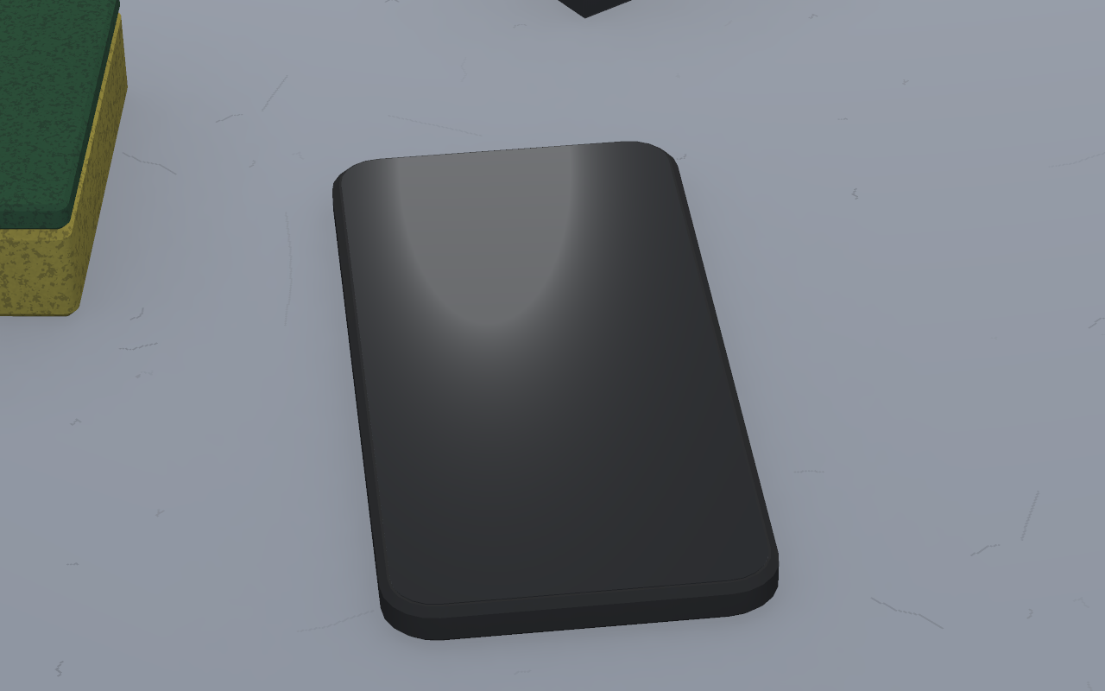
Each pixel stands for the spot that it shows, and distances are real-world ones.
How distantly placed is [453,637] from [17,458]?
103 millimetres

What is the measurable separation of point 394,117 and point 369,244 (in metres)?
0.063

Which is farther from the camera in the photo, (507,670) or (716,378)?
(716,378)

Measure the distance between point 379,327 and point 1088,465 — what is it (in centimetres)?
14.2

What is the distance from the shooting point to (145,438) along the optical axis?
71.9cm

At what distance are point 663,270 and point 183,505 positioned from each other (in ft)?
0.372

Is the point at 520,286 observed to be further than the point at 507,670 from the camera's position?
Yes

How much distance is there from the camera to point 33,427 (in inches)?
28.43

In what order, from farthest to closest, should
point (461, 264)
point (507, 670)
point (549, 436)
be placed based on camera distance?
1. point (461, 264)
2. point (549, 436)
3. point (507, 670)

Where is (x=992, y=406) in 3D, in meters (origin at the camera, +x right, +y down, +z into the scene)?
(0.086, 0.012, 0.724)

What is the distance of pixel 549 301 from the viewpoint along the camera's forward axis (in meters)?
0.740

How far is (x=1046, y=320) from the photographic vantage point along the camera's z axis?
0.747 meters

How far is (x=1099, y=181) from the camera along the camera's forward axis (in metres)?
0.788

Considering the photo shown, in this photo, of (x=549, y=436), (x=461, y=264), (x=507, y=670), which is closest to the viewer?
(x=507, y=670)

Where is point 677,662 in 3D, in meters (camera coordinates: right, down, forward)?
(0.022, 0.057, 0.663)

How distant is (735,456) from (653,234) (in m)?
0.076

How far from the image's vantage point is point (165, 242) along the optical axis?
774 mm

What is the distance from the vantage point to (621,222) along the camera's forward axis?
76.3 cm

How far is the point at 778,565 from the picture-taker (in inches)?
26.55

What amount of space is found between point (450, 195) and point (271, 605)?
127 mm

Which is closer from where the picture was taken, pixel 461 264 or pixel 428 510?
pixel 428 510

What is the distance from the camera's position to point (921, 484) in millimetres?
704

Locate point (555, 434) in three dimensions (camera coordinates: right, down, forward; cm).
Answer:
(0.1, 1.7, 70.4)
